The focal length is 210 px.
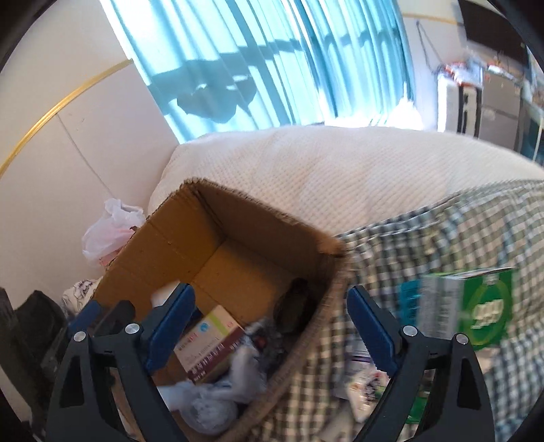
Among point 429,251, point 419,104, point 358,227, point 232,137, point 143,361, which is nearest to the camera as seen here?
point 143,361

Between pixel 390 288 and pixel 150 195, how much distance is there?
0.710m

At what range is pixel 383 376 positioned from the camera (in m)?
0.163

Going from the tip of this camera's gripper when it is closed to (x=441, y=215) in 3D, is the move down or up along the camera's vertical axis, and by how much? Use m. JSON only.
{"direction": "up", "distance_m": 0.051}

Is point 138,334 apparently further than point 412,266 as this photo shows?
No

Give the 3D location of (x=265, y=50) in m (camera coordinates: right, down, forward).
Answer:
(-0.040, -1.090, 0.941)

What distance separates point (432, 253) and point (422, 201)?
0.275ft

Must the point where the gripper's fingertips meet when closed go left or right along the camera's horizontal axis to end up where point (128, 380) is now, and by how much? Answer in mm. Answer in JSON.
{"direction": "left", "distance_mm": 46}

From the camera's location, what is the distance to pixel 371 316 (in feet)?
0.257

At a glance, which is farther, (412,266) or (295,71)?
(295,71)

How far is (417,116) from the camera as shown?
101.6cm

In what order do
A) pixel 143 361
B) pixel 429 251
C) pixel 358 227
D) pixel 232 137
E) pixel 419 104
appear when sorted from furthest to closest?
1. pixel 419 104
2. pixel 232 137
3. pixel 358 227
4. pixel 429 251
5. pixel 143 361

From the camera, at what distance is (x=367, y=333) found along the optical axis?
80mm

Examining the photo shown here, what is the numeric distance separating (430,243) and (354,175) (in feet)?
0.543

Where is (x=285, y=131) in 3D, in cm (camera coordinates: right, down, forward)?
(3.2, -22.5, 45.4)

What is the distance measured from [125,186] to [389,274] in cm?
71.4

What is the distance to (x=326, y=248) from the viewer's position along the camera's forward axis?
162 millimetres

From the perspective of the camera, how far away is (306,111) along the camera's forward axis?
1512 mm

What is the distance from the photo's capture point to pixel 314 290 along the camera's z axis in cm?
24.1

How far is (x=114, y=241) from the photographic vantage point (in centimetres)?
41.1

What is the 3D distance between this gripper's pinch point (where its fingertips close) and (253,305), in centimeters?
15.8

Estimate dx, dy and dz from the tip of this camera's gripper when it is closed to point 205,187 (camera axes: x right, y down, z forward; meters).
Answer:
(-0.081, -0.086, 0.112)

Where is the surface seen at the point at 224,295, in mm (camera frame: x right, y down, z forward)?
(-68, 97, 287)

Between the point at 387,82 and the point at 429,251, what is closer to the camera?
the point at 429,251

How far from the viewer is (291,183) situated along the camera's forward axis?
0.347m

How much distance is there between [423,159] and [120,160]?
30.47 inches

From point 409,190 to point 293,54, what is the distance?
1624 mm
